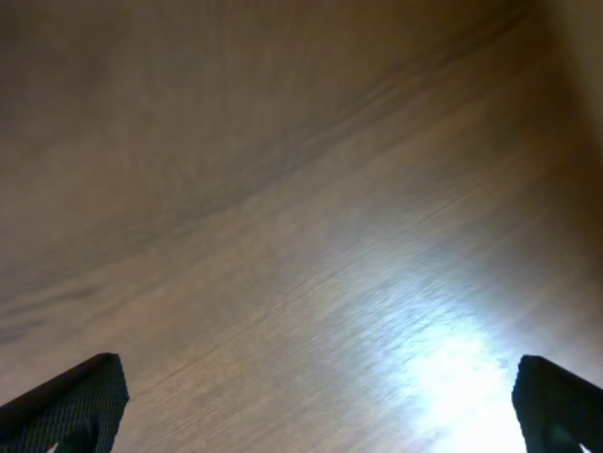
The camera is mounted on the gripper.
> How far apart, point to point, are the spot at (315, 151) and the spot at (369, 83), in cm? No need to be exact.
Around 6 cm.
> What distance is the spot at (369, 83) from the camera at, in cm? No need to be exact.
That's 29 cm.
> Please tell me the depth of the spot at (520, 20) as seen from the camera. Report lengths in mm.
I'd say 306 mm.
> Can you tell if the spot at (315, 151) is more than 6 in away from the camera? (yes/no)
Yes.
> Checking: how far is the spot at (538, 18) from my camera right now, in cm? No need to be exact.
31 cm, roughly.
